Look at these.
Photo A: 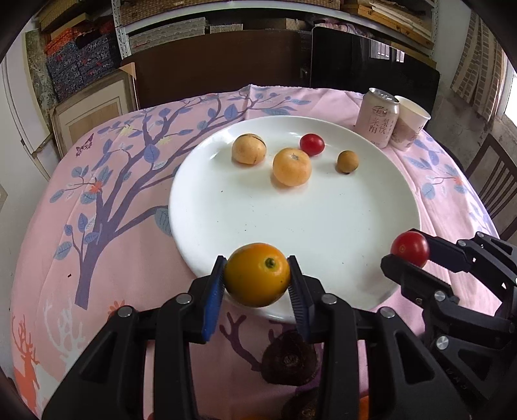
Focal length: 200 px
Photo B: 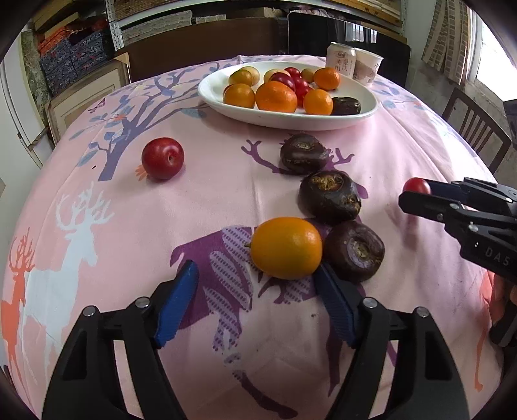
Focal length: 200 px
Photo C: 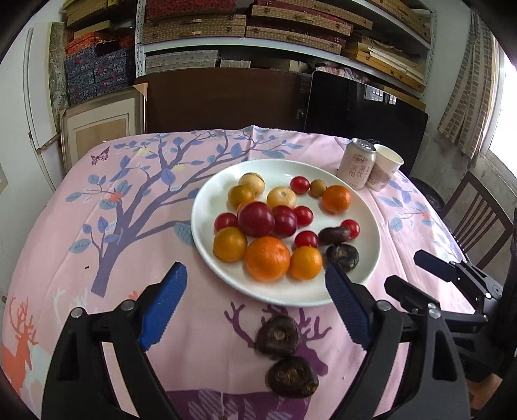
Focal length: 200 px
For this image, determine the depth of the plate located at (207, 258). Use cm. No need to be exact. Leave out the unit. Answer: 19
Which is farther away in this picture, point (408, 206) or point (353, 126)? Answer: point (353, 126)
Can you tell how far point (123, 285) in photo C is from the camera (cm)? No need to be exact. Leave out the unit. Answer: 18
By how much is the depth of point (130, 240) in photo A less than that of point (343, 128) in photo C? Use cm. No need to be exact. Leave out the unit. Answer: 79
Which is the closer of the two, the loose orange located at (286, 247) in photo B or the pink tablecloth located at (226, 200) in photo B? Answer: loose orange
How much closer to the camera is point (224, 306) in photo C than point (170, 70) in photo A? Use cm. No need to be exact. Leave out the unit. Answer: 52
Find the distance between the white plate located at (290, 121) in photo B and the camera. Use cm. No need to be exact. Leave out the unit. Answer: 17
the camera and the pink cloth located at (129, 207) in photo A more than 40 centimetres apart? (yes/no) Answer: no
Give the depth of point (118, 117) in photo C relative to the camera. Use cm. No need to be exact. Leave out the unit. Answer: 78
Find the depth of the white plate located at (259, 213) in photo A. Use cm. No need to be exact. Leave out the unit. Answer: 19
